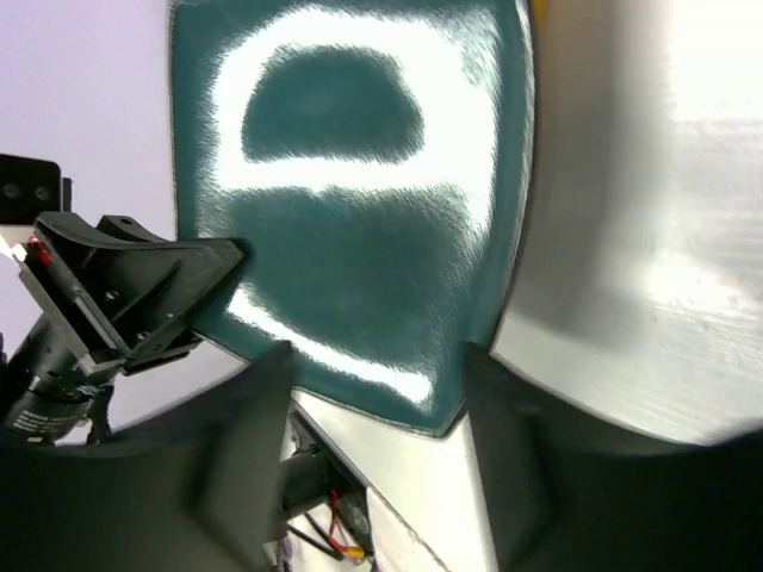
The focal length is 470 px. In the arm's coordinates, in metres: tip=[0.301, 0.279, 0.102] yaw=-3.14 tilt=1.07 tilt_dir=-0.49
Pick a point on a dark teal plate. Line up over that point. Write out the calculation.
Dark teal plate: at (353, 136)
Spot straight below the gripper: (461, 321)
Offset right in the image: about -0.060 m
Offset up in the image: about 0.057 m
Image right, in the arm's axes = (cos(yaw), sin(yaw)) = (cos(-3.14), sin(-3.14)) = (-1.000, -0.002)
Image up, in the arm's axes = (-sin(yaw), cos(yaw)) = (0.002, -1.000)
Move = offset right * image right + offset up * image up = -0.060 * (-1.000, -0.002) + 0.057 * (0.002, -1.000) = (0.060, -0.057) m
Goal = tip + move = (0.301, 0.279) + (0.060, -0.057) = (0.361, 0.222) m
Distance to move = sqrt(0.060^2 + (-0.057)^2) = 0.083 m
Lined up already (within 0.02 m)? 0.083 >= 0.02, so no
